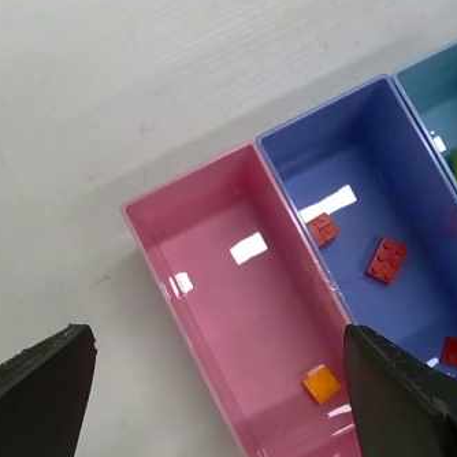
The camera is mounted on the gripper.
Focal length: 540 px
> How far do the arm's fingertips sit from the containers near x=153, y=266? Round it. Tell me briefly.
The gap is 5 inches.
